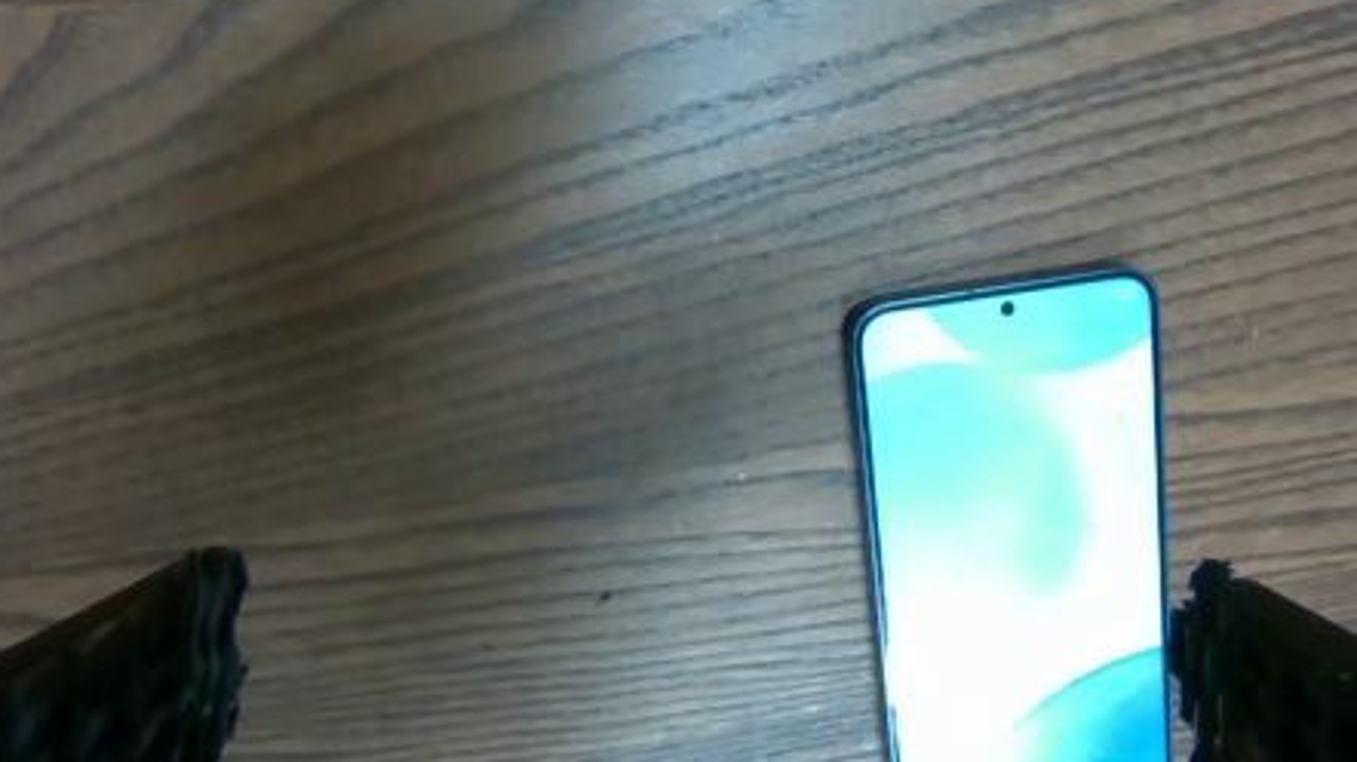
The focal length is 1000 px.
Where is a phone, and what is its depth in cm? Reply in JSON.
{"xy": [1002, 370], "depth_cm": 23.7}
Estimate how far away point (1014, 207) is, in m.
0.240
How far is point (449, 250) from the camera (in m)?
0.225
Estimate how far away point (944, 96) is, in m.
0.233
